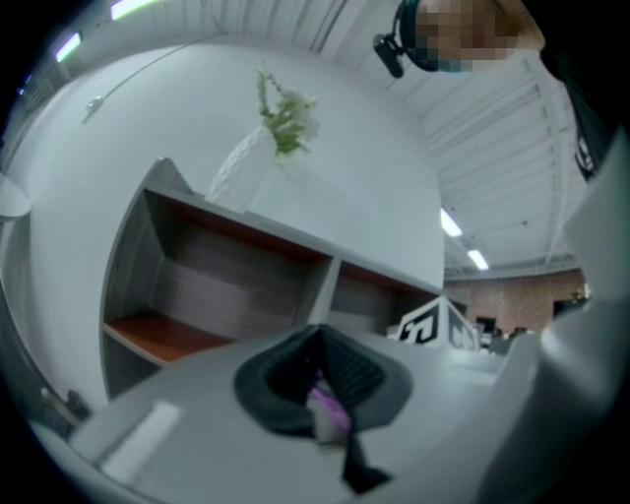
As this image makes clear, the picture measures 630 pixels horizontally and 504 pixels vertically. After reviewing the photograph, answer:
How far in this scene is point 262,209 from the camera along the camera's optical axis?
1.037 feet

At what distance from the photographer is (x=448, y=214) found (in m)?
1.526

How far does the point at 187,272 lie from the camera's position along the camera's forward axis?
0.239 m

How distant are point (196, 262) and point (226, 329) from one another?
0.485 feet

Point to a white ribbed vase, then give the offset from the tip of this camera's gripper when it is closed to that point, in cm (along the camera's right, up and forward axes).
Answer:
(236, 170), offset (-12.7, 17.5, 8.0)

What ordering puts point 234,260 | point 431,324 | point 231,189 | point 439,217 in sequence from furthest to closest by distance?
point 439,217
point 234,260
point 231,189
point 431,324

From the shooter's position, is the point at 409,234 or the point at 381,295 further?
the point at 409,234

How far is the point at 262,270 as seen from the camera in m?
0.296

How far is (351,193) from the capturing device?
0.419 meters

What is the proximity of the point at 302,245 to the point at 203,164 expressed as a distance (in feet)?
1.094

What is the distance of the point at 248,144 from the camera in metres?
0.203

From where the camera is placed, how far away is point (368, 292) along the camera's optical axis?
0.383m

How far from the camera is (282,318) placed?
0.967 feet

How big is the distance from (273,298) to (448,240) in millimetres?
3829

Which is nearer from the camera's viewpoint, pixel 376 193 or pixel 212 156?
pixel 212 156

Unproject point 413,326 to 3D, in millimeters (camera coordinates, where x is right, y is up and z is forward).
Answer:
(95, -72, 120)

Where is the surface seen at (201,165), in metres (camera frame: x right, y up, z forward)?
(-0.277, 0.208, 0.274)

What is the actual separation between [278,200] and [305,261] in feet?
0.527
